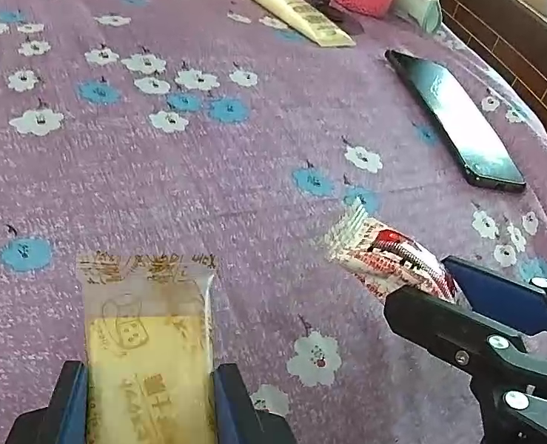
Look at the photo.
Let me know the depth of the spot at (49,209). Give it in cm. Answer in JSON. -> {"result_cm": 17}
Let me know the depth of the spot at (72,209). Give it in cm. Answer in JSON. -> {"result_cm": 18}
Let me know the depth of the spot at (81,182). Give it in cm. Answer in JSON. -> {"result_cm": 19}
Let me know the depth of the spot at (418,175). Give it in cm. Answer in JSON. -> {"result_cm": 29}
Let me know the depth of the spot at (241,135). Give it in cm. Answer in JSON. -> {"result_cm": 25}
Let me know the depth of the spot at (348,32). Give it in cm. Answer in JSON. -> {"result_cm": 43}
